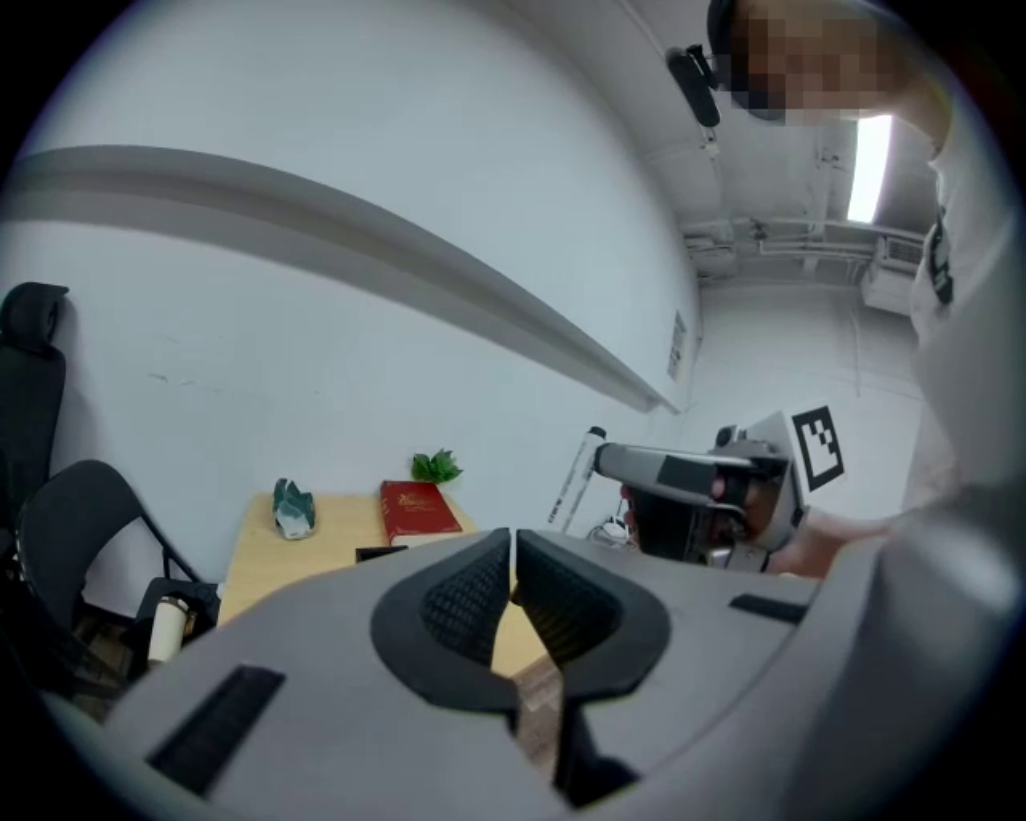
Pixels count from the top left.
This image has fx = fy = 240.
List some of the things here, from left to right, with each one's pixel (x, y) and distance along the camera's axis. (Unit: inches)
- red book: [414, 513], 23.2 in
- green plant: [440, 469], 31.1 in

